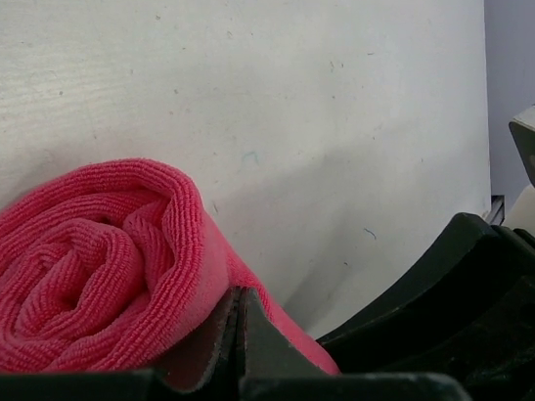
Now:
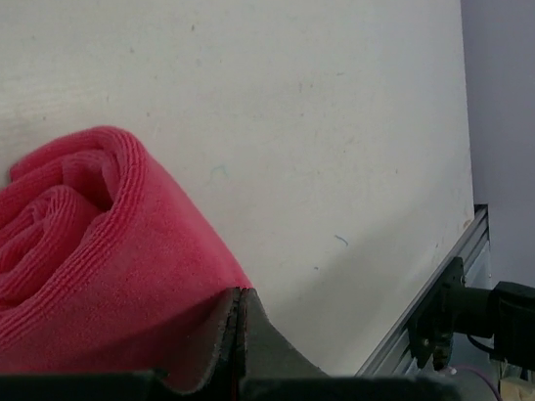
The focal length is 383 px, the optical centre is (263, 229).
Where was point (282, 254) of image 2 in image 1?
[312, 249]
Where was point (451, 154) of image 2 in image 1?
[472, 142]
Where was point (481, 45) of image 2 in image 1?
[503, 27]
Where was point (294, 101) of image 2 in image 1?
[326, 81]
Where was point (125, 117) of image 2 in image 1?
[151, 95]
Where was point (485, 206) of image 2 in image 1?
[501, 197]
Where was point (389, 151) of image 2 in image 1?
[416, 138]
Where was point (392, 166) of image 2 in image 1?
[418, 155]
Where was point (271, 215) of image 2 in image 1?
[302, 207]
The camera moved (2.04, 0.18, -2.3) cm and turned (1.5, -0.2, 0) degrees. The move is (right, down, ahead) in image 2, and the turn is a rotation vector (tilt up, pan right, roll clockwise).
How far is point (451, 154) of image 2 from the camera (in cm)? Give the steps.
In image 1: (472, 142)
Lens distortion: small
Without the rotation = (472, 142) rotated by (-1.5, 0.2, 0) degrees = (473, 152)
Disparity in x = 473 − 451 = 22 px
Pixels from centre = 473 − 263 = 210 px
Depth = (focal length × move right − pixels from centre × move ahead) / disparity = (383 × 2.04 − 210 × (-2.3)) / 22 = (781.32 − (-483)) / 22 = 1264.32 / 22 = 57.5 cm
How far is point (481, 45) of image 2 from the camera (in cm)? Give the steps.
In image 1: (503, 27)
Lens distortion: small
Without the rotation = (503, 27) rotated by (-1.5, 0.2, 0) degrees = (502, 39)
Disparity in x = 502 − 481 = 21 px
Pixels from centre = 502 − 263 = 239 px
Depth = (focal length × move right − pixels from centre × move ahead) / disparity = (383 × 2.04 − 239 × (-2.3)) / 21 = (781.32 − (-549.7)) / 21 = 1331.02 / 21 = 63.4 cm
